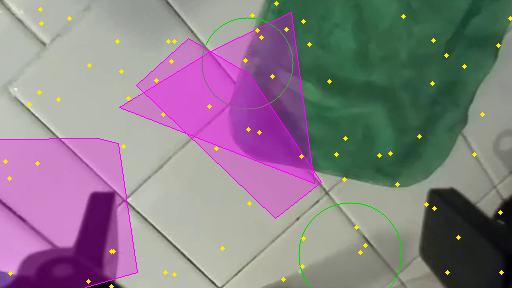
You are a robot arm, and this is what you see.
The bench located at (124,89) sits 0.367 meters from the camera.
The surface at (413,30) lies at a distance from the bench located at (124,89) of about 0.208 meters.
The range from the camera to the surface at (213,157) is 0.407 meters.
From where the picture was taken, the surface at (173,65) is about 0.374 meters away.
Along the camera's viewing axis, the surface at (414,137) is 0.457 meters out.
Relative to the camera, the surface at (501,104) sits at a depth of 0.485 meters.
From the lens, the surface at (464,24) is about 0.435 meters away.
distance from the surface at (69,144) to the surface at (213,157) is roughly 0.102 meters
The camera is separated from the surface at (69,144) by 0.365 meters.
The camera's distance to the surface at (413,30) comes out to 0.425 meters.
